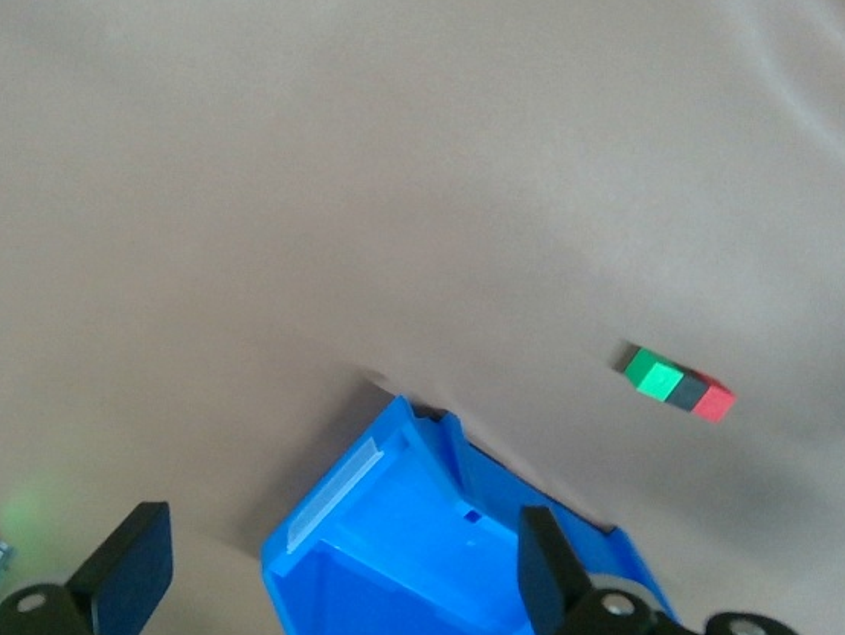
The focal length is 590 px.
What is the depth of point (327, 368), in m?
0.575
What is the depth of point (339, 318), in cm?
55.6
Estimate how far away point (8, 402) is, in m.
0.587
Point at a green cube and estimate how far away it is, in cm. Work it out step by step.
Position in the image: (655, 374)
Edges: (642, 391), (663, 359)
Span in pixels = sqrt((663 - 642)^2 + (391 - 359)^2) = 38 px
Actual span: about 3.4 cm
Distance from the camera = focal length * actual span / span in pixels = 590 * 3.4 / 38 = 52.8 cm
